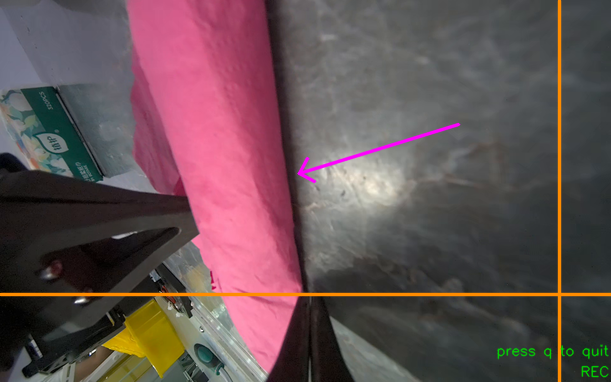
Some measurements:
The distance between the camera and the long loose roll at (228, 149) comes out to 0.063 m.
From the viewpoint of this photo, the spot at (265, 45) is 0.055 m away.
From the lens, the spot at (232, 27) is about 0.049 m away.
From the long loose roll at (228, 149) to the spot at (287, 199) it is 0.025 m.
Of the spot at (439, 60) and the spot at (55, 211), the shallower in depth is the spot at (439, 60).
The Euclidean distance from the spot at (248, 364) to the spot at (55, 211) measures 0.238 m.
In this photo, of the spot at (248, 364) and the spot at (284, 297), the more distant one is the spot at (248, 364).
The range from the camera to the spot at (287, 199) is 0.076 m.
